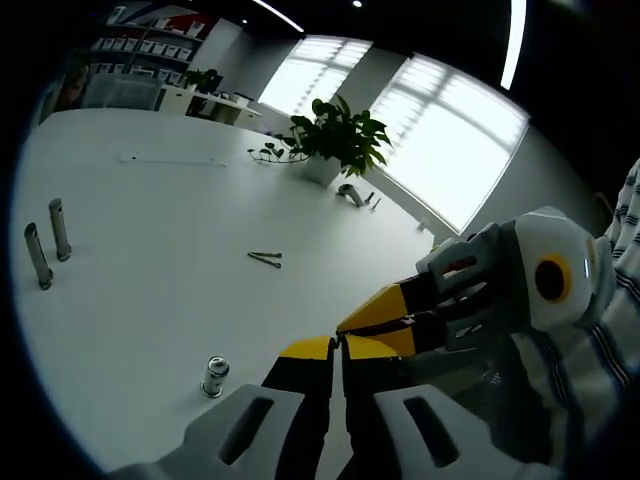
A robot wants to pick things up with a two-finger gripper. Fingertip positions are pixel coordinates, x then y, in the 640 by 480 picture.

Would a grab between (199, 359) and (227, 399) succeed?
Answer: Yes

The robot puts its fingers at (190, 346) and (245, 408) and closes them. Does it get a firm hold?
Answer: Yes

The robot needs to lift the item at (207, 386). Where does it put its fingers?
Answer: [[191, 368], [236, 388]]

